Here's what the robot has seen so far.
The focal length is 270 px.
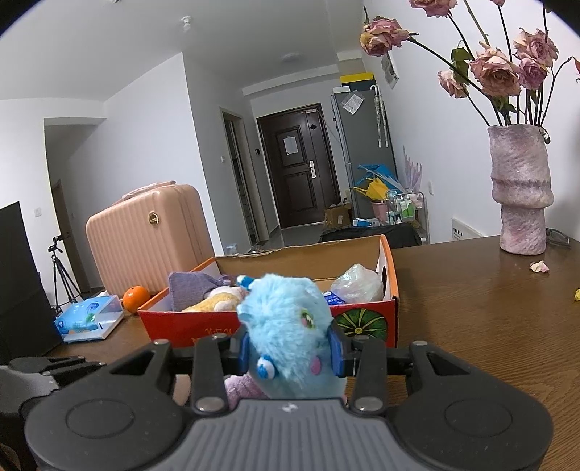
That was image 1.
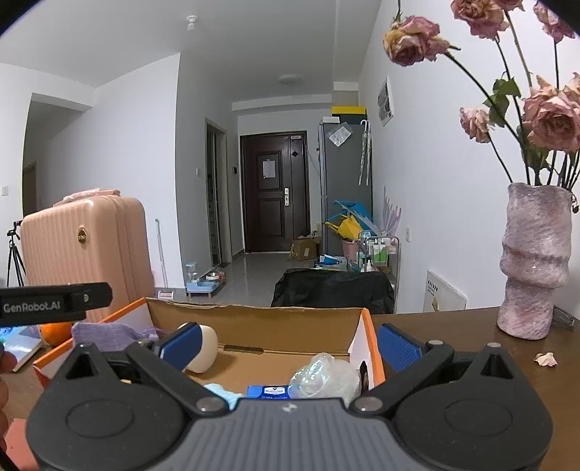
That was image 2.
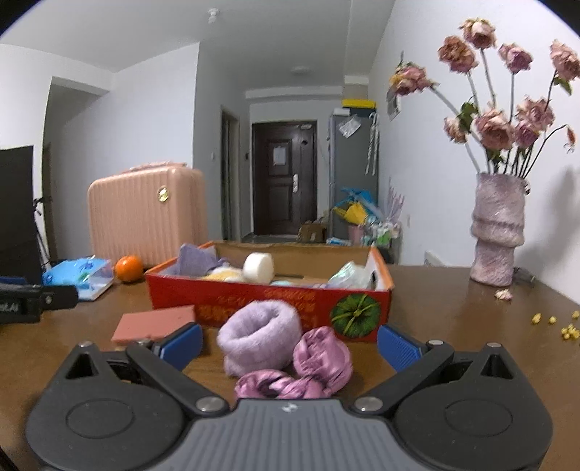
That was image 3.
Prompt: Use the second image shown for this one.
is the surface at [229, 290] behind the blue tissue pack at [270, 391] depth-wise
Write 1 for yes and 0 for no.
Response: 1

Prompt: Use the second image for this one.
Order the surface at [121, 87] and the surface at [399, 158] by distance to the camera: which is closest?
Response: The surface at [399, 158].

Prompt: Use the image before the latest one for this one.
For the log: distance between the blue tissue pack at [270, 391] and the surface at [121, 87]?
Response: 352 centimetres.

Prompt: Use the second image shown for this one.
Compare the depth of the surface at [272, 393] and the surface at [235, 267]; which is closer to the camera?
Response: The surface at [272, 393].

